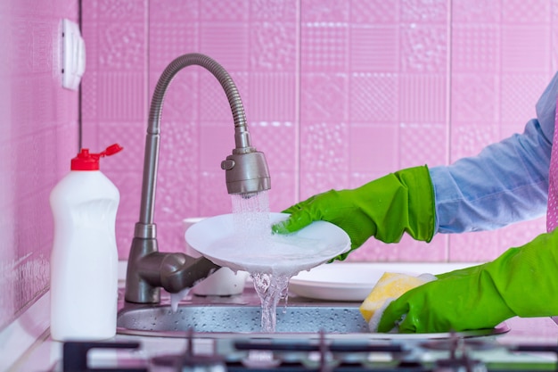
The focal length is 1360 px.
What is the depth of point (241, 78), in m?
2.140
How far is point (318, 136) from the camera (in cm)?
215.7
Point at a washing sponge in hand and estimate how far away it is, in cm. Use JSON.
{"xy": [389, 294], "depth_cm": 167.3}
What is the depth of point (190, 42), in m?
2.134
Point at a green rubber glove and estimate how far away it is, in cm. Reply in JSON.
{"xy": [372, 209], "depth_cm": 181.4}
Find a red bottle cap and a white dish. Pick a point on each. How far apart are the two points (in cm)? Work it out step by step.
Red bottle cap: pixel (93, 158), depth ≈ 147.3 cm
White dish: pixel (267, 245), depth ≈ 165.8 cm
Gap in the image plane ≈ 21.4 cm
Depth gap = 165.8 - 147.3 = 18.5 cm
Straight-line distance = sqrt(gap in the image plane^2 + depth gap^2) = sqrt(21.4^2 + 18.5^2) = 28.3 cm
